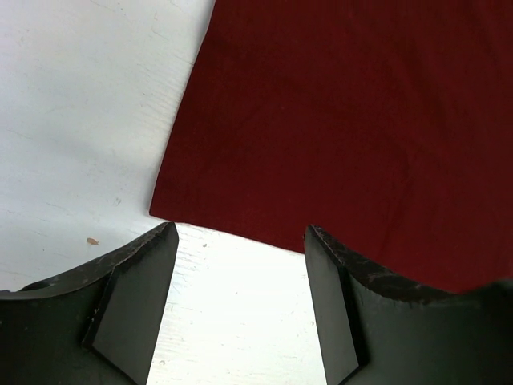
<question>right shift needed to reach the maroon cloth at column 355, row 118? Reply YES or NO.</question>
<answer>YES</answer>
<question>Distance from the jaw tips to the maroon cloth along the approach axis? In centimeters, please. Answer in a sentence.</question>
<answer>To be level with the maroon cloth, the gripper must still advance 11cm.</answer>
